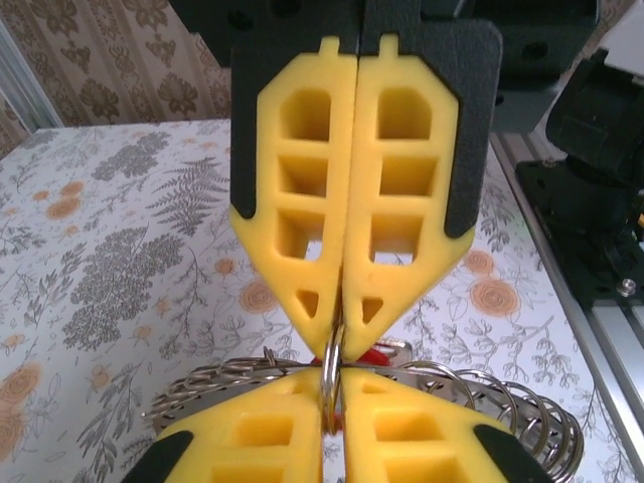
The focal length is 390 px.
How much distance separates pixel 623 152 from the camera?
0.909ft

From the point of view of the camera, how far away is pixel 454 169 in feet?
0.244

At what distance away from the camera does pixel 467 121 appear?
0.073 metres

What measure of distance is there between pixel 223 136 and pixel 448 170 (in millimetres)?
549

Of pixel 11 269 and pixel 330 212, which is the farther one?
pixel 11 269

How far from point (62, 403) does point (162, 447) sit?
0.307 m

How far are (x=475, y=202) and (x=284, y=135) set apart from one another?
40 mm

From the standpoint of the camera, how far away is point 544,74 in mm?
106

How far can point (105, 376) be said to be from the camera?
31.0 cm

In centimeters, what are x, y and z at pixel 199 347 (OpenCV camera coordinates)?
(-10.3, 8.7, 32.1)

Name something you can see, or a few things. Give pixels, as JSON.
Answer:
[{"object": "keyring", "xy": [452, 388]}]

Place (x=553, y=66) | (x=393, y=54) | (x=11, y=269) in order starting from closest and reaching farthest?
(x=393, y=54) < (x=553, y=66) < (x=11, y=269)

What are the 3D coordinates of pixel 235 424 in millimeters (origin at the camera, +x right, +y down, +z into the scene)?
(-16, 33, 70)

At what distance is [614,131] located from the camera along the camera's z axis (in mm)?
278

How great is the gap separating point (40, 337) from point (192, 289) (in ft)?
0.443

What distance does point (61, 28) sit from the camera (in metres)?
0.590

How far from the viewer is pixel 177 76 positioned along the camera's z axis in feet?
2.059

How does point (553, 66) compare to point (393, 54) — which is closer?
point (393, 54)
